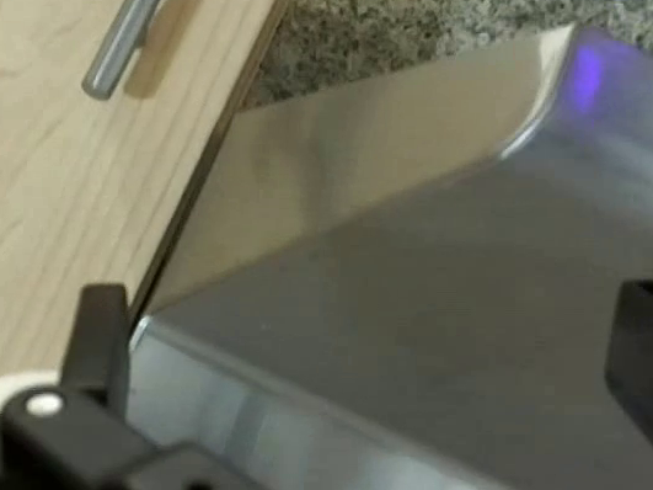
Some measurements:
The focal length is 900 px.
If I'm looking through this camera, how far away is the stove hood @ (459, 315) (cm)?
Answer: ~27.6 centimetres
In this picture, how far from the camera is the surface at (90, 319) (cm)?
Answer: ~13.7 centimetres
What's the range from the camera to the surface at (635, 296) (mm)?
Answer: ~161 millimetres
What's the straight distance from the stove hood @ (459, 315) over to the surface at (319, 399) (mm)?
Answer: ~82 millimetres
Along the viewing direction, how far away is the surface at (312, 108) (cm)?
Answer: ~30.4 centimetres
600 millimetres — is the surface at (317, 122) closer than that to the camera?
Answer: Yes
